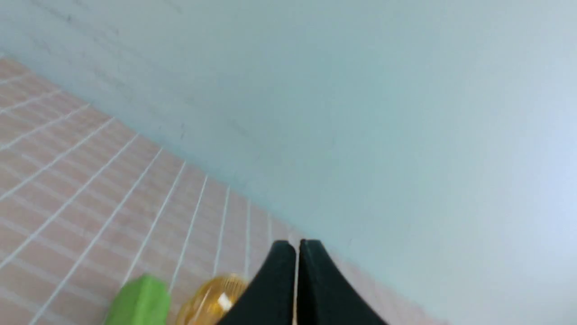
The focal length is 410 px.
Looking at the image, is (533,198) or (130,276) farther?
(533,198)

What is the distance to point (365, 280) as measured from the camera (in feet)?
2.810

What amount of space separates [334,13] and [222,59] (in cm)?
19.4

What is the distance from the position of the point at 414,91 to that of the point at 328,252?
1.172 feet

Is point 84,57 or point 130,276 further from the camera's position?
point 84,57

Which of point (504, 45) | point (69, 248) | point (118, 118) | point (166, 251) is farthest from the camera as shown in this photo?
point (118, 118)

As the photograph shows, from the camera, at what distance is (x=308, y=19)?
2.092ft

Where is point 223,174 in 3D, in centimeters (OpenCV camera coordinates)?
(-12.6, 1.2, 76.4)

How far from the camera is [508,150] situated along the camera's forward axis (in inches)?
28.20

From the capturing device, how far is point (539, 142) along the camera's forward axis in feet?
2.325

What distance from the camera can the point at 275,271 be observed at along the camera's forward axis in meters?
0.095

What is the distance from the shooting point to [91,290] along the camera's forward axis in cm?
38.9

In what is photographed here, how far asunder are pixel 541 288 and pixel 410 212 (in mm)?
346

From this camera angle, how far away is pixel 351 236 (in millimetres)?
809

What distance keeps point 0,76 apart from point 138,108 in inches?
8.09

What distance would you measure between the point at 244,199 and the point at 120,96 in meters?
0.297

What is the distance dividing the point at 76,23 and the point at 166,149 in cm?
25.1

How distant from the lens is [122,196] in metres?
0.559

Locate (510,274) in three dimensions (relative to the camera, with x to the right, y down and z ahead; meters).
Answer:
(0.451, 0.217, 0.836)

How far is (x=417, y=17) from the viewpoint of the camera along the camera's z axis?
0.627 meters

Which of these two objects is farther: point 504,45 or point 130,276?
point 504,45

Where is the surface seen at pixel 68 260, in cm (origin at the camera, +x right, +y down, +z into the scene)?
(-21.8, 9.1, 40.2)

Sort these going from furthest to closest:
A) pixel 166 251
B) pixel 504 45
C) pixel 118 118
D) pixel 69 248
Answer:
pixel 118 118, pixel 504 45, pixel 166 251, pixel 69 248
